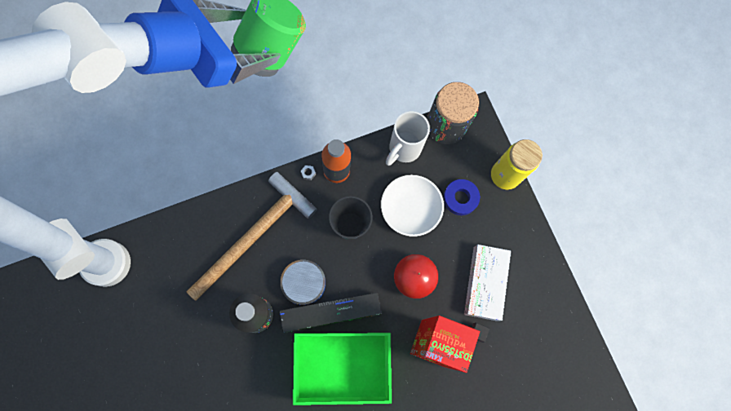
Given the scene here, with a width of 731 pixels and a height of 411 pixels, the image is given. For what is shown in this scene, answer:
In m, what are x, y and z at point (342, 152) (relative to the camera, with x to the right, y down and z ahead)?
(-0.042, -0.095, 1.037)

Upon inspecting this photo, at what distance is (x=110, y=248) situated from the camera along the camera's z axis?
1086 millimetres

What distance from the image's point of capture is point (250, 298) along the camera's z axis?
1.00 meters

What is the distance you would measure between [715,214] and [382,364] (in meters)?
1.49

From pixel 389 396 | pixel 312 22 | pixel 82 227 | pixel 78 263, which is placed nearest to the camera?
pixel 78 263

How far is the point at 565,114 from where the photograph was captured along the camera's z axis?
202.7 centimetres

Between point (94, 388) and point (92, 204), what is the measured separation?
3.186 feet

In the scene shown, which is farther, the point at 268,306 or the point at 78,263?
the point at 268,306

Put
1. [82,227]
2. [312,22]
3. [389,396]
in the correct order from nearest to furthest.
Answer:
1. [389,396]
2. [82,227]
3. [312,22]

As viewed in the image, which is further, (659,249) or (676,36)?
(676,36)

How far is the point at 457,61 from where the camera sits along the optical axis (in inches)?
80.92

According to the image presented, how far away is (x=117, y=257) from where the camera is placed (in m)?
1.08

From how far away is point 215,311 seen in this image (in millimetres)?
1102

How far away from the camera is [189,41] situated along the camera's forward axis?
71.0cm

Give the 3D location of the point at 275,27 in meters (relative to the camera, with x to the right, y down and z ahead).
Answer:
(-0.125, -0.247, 0.797)

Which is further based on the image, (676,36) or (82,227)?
(676,36)

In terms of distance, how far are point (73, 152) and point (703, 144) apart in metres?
2.17

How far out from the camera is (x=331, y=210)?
1.07 m

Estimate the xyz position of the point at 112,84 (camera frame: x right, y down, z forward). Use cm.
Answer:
(-87.3, -41.7, 197.8)

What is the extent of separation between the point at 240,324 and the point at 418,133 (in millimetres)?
512

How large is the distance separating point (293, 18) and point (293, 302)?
0.54 metres

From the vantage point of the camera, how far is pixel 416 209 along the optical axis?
45.71 inches

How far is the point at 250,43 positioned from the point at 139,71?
0.17 metres
